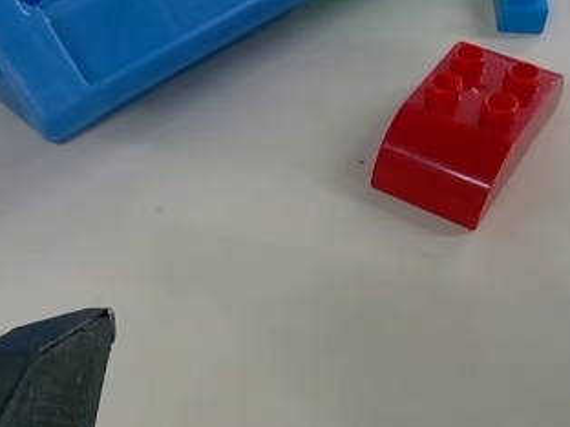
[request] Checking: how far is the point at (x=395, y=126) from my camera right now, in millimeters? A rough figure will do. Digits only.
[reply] 192
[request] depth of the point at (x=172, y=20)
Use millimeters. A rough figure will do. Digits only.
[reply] 199
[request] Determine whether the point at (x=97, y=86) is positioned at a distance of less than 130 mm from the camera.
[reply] No
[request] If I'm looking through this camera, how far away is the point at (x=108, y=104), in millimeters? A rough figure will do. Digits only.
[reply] 192
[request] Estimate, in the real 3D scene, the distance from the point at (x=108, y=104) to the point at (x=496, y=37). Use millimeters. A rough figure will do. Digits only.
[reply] 134
